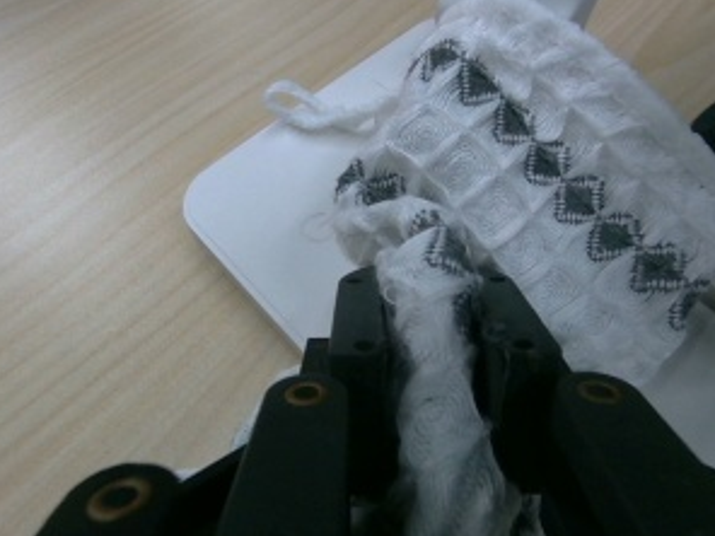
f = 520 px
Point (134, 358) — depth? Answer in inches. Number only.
5.7
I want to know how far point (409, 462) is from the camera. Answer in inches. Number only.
3.0
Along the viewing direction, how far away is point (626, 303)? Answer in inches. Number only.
3.5
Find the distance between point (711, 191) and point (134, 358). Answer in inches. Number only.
5.5
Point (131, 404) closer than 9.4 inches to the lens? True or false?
True
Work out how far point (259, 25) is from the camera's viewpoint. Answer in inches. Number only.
8.9
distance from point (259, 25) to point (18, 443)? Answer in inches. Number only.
7.1
